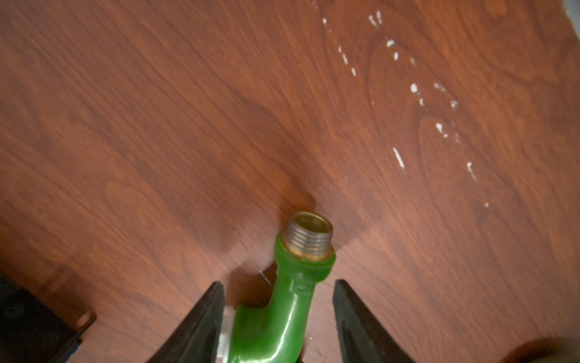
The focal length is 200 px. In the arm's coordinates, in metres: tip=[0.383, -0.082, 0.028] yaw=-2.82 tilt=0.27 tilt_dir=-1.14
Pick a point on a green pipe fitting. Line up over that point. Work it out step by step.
Green pipe fitting: at (295, 301)
Spot straight below the gripper: (283, 295)
Gap right in the picture ~ 0.005 m
Gap up in the picture ~ 0.002 m
Picture right, in the arm's axes = (cos(yaw), sin(yaw)) = (cos(-2.82), sin(-2.82)) = (-0.949, -0.316)
Picture up, in the arm's axes = (-sin(yaw), cos(yaw)) = (0.316, -0.949)
Move = gap right * picture right + gap up * picture up = 0.005 * (-0.949, -0.316) + 0.002 * (0.316, -0.949) = (-0.004, -0.003) m
New position = tip + move = (0.383, -0.082) + (-0.004, -0.003) = (0.379, -0.085) m
Length of the move = sqrt((-0.004)**2 + (-0.003)**2) = 0.005 m
Already lined up (within 0.02 m)? 0.005 < 0.02, so yes
